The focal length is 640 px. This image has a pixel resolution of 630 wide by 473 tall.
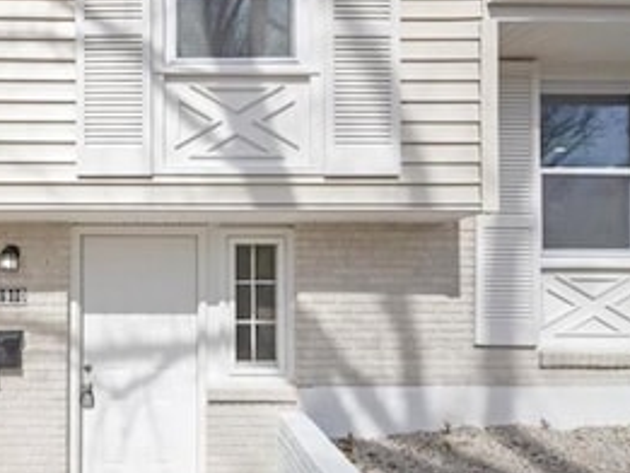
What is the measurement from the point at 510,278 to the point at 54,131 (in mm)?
3767

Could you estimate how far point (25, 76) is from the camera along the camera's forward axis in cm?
399

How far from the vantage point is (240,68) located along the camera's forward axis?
14.3ft

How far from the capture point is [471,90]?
4772mm

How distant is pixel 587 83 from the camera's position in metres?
6.27

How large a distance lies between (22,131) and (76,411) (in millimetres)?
2056

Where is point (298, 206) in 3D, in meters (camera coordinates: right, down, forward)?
(-0.16, -0.19, 4.39)

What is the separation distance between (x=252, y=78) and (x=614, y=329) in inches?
149

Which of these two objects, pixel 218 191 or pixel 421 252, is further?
pixel 421 252

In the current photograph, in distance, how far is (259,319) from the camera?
16.3ft

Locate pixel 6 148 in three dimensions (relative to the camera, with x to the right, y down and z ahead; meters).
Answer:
(-2.04, -0.59, 3.92)

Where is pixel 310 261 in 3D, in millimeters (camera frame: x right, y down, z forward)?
(-87, 202, 5003)

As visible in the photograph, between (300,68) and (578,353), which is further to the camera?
(578,353)

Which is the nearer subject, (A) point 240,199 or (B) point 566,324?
(A) point 240,199

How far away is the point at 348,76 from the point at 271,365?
7.07ft

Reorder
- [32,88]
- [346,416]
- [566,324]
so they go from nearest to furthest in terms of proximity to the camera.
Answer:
[32,88] → [346,416] → [566,324]

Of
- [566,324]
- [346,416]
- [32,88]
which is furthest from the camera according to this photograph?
[566,324]

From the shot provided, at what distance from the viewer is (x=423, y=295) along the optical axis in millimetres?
5309

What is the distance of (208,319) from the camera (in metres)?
4.78

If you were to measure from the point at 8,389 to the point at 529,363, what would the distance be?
4.12 m

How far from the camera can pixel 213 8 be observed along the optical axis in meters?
4.46

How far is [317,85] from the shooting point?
446 centimetres

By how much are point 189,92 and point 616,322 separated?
411 cm
